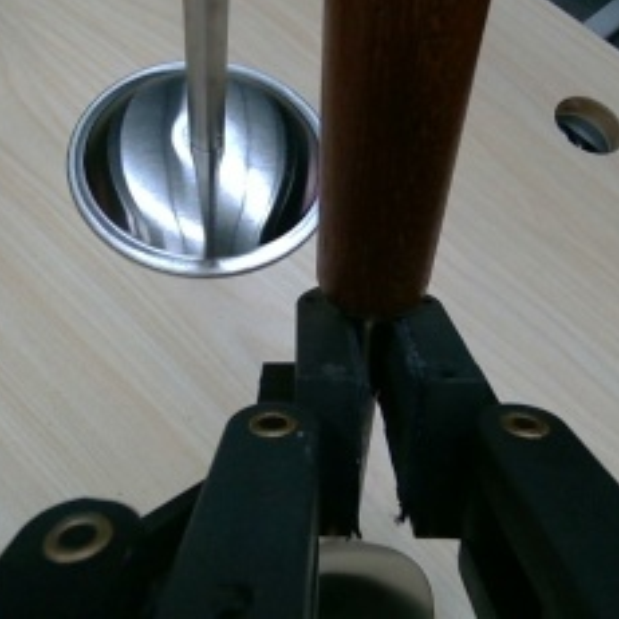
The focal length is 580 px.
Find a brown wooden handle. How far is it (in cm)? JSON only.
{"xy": [405, 22], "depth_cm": 6.4}
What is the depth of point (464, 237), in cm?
33.5
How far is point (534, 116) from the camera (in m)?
0.38
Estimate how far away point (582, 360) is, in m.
0.31
